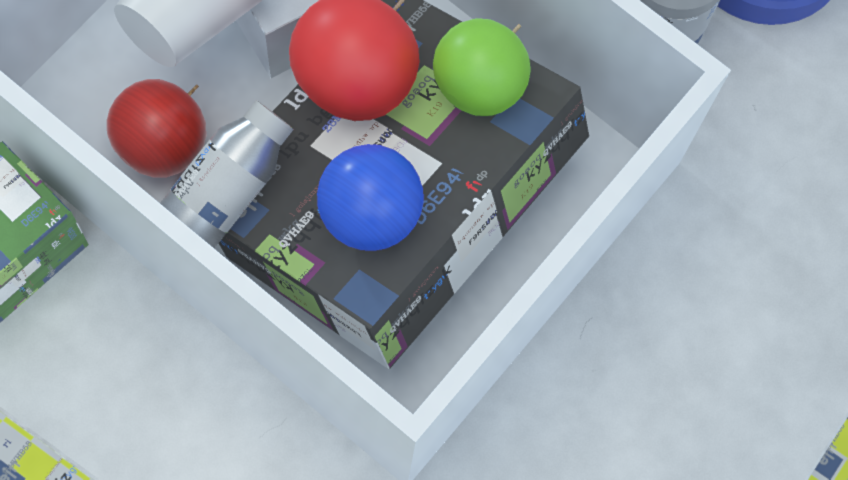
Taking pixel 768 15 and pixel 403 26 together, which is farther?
pixel 768 15

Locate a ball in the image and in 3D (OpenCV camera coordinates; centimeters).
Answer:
[370,197], at (-3.2, -2.5, 99.5)

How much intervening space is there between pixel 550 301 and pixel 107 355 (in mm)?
303

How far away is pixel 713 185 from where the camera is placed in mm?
1179

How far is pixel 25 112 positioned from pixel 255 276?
202 mm

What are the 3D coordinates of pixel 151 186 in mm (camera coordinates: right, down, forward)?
(-189, -37, 1160)

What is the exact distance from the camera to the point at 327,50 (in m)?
1.034

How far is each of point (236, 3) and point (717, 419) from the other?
16.66 inches

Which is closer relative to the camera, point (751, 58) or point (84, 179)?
point (84, 179)

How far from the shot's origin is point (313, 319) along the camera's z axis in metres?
1.137

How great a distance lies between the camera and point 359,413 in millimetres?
1004

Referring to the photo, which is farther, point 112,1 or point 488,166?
point 112,1

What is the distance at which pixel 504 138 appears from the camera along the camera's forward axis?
1.070 meters

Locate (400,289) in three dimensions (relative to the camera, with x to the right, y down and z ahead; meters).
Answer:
(-0.014, 0.030, 1.028)

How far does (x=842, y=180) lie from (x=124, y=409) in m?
0.524

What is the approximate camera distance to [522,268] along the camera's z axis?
3.783 ft

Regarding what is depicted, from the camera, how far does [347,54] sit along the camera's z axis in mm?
1031

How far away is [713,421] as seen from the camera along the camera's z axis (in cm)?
113.0
